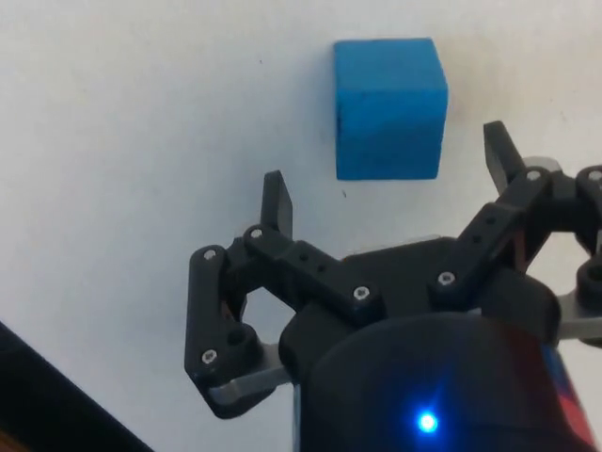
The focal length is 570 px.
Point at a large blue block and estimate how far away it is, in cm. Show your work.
Pixel: (391, 85)
Opposite edges: (337, 110), (446, 108)
Size in the image = sqrt((446 - 337)^2 + (110 - 108)^2) = 109 px
Real size ≈ 4.5 cm
Distance from the camera = focal length * real size / size in the image = 570 * 4.5 / 109 = 23.5 cm
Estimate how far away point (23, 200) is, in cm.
36.4
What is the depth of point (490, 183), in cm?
33.9
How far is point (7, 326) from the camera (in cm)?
45.0
